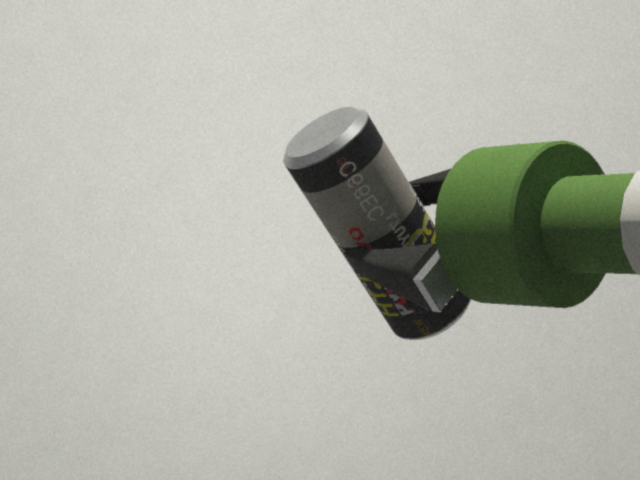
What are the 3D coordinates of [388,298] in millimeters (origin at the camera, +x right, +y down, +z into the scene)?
(38, 33, 619)

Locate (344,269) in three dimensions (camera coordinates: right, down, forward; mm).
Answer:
(38, 46, 1719)

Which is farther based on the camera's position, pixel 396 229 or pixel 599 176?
pixel 396 229

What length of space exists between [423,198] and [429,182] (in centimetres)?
1.3

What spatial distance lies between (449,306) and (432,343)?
1051 millimetres

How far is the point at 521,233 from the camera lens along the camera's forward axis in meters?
0.500

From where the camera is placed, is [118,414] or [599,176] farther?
[118,414]

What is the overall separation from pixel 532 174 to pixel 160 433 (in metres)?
1.166

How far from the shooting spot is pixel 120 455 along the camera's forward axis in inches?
61.56

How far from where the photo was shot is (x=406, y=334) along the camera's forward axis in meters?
0.632

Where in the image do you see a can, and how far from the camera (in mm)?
[367,207], 588 mm

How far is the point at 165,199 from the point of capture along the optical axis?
1773 millimetres

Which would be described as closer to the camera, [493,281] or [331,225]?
[493,281]

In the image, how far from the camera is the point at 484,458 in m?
1.576

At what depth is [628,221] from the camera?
0.464 meters

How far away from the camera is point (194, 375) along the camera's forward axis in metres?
1.626

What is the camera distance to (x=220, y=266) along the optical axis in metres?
1.716

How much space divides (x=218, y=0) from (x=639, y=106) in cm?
76.3
